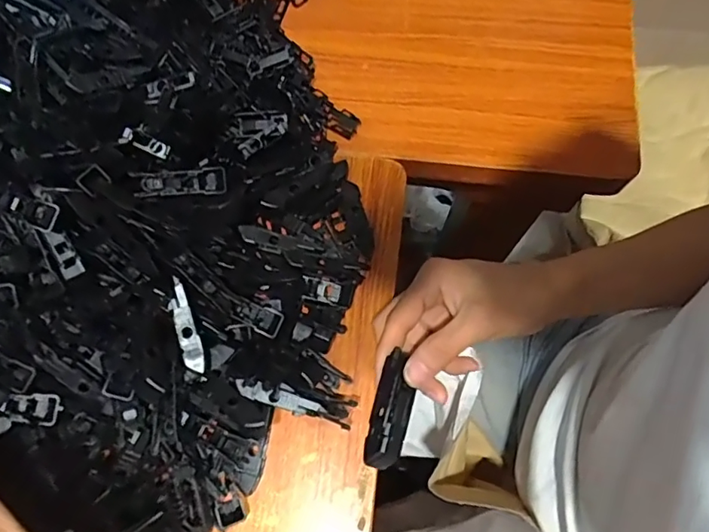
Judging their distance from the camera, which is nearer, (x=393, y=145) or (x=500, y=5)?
(x=393, y=145)

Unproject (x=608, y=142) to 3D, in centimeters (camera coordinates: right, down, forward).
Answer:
(22.1, -10.7, 47.1)

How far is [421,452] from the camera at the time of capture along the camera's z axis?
580 millimetres

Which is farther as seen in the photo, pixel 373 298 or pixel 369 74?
pixel 369 74

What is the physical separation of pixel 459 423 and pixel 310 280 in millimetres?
168

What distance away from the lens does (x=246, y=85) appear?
1.497 feet

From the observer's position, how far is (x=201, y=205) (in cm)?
38.4

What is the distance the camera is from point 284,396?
374 millimetres

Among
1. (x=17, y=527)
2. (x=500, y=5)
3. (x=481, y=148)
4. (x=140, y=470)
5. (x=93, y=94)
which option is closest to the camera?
(x=17, y=527)

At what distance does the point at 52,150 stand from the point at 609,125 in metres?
0.450

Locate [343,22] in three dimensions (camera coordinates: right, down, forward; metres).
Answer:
(-0.010, -0.233, 0.519)

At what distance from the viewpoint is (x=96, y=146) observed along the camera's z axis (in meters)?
0.383

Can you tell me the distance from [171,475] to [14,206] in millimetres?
208

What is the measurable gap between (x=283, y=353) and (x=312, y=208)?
116 mm

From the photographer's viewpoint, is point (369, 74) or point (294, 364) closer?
point (294, 364)

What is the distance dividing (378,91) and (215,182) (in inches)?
7.32

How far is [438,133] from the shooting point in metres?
0.480

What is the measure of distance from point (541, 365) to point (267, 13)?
0.419m

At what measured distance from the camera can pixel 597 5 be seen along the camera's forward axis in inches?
20.48

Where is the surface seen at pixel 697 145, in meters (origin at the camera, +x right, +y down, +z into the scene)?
(0.608, -0.213, 0.959)

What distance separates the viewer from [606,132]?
0.475 meters

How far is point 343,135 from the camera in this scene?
1.558ft

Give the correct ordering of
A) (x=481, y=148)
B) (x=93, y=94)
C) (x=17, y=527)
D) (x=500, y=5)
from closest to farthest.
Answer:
1. (x=17, y=527)
2. (x=93, y=94)
3. (x=481, y=148)
4. (x=500, y=5)
